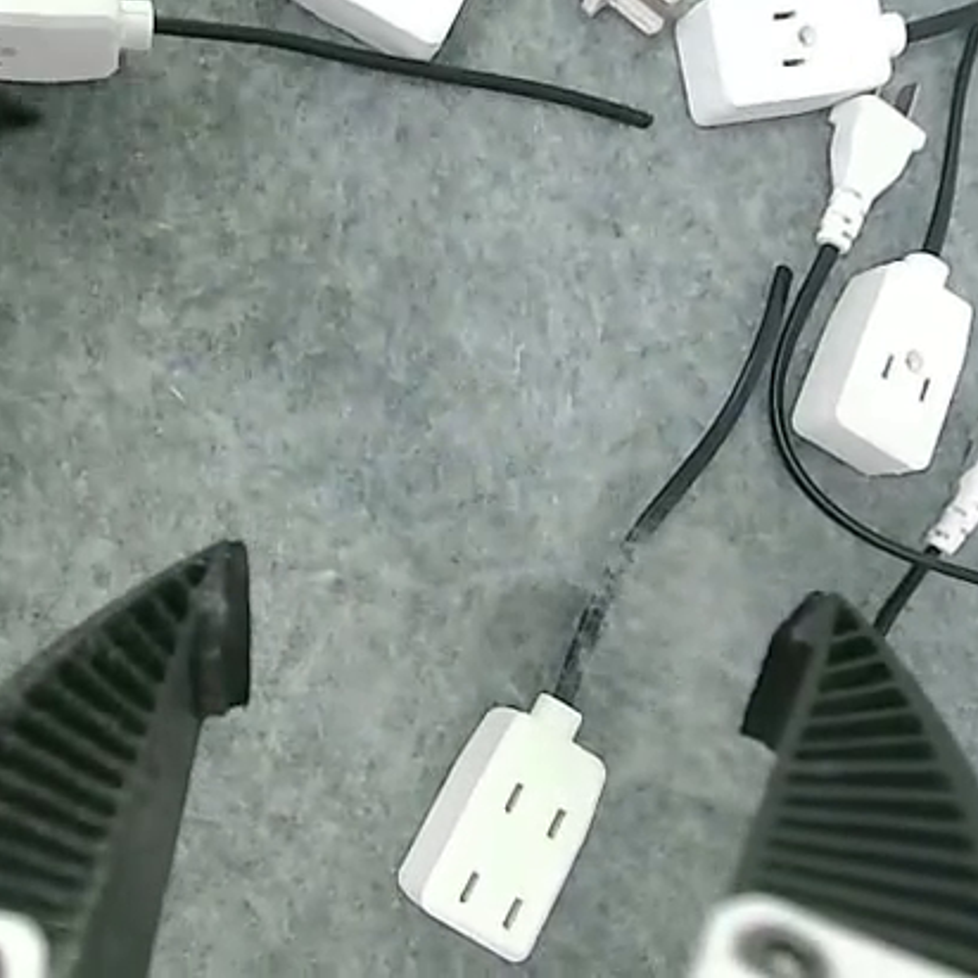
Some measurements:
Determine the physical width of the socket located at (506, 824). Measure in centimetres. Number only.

3.4

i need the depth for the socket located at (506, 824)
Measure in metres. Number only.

0.244

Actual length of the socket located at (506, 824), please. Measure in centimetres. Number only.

5.7

